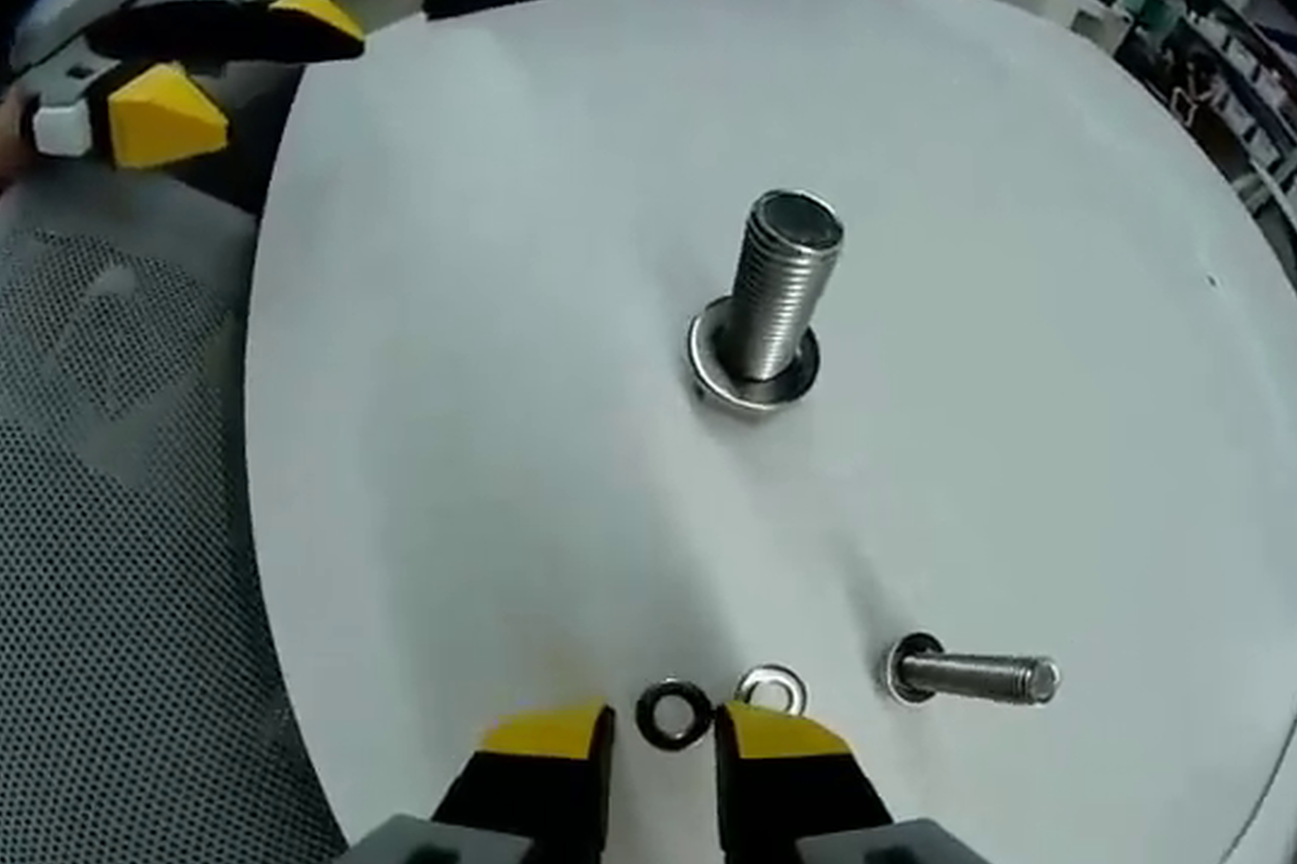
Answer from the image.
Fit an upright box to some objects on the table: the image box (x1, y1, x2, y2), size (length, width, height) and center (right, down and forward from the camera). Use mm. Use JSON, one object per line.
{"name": "silver metal bolt", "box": [883, 633, 1061, 705], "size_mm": [19, 14, 64], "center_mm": [70, 53, 90]}
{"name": "silver metal bolt", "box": [688, 190, 845, 414], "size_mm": [34, 27, 67], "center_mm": [27, -25, 120]}

